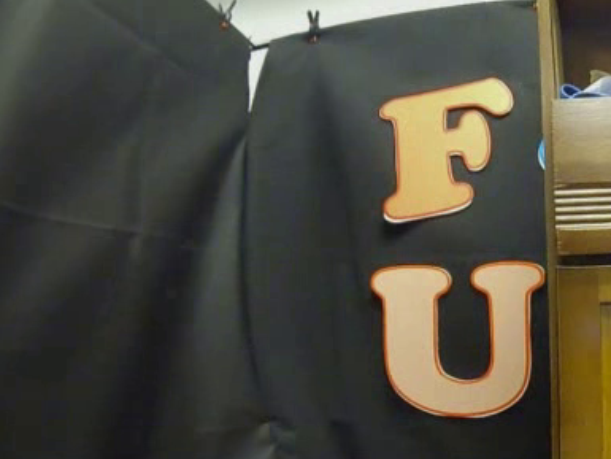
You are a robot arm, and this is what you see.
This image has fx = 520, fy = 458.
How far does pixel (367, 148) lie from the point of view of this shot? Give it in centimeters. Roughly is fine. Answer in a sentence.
From the viewpoint of this photo, pixel (367, 148) is 109 cm away.
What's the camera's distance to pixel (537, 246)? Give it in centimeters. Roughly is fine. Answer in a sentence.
Pixel (537, 246) lies at roughly 82 cm from the camera.
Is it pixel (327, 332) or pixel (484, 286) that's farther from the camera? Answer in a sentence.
Of the pair pixel (327, 332) and pixel (484, 286), the one farther out is pixel (327, 332).
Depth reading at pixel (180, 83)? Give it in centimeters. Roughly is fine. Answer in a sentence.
The camera is separated from pixel (180, 83) by 103 cm.
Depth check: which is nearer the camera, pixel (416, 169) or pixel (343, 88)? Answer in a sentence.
The nearer to the camera, of pixel (416, 169) and pixel (343, 88), is pixel (416, 169).
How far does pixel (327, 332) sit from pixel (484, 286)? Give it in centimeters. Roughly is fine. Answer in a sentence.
A string stretched from pixel (484, 286) to pixel (327, 332) would measure 35 cm.
